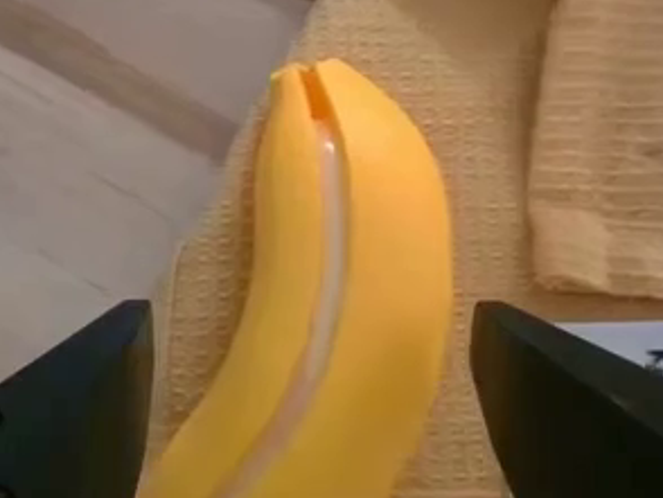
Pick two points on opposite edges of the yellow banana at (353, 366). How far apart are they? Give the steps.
Actual size ~ 3.4 cm
Edges: (235, 327), (436, 393)
Size in pixels = sqrt((436 - 235)**2 + (393 - 327)**2) = 212 px
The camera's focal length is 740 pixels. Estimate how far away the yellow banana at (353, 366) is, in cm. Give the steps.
Distance from the camera = focal length * actual size / size in pixels = 740 * 3.4 / 212 = 11.9 cm
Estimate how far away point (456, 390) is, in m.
0.135
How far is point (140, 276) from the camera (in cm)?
15.3
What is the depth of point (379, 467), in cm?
11.4
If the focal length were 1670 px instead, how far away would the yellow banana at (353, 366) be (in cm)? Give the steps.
Distance from the camera = focal length * actual size / size in pixels = 1670 * 3.4 / 212 = 26.8 cm
